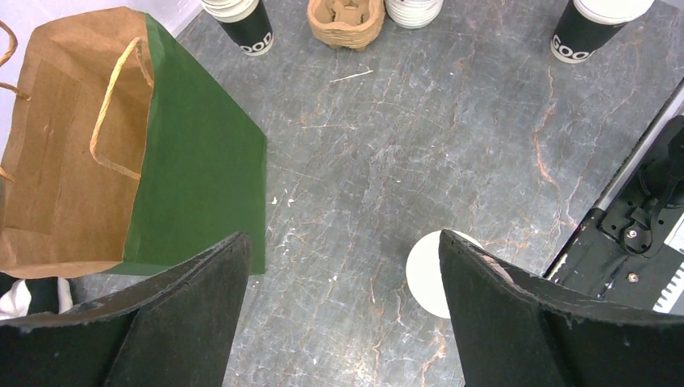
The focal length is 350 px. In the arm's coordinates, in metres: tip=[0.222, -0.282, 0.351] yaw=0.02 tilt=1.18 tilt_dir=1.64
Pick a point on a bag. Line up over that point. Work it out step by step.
Bag: at (91, 197)
Where the gripper would land: (379, 280)
Offset right in the picture ≈ -0.274 m
Offset up in the picture ≈ 0.073 m
Picture right, in the arm's axes = (cos(yaw), sin(yaw)) = (cos(0.02), sin(0.02)) = (1.000, 0.020)
Picture up, in the arm's axes = (-sin(yaw), cos(yaw)) = (-0.020, 1.000)
Move = offset right × picture right + offset up × picture up = -0.274 × (1.000, 0.020) + 0.073 × (-0.020, 1.000) = (-0.275, 0.068) m
New position = tip + move = (0.222, -0.282) + (-0.275, 0.068) = (-0.053, -0.214) m
Distance to move = √((-0.275)² + 0.068²) = 0.283 m
Lined up before the move (within 0.02 m)? 0.283 ≥ 0.02, so no
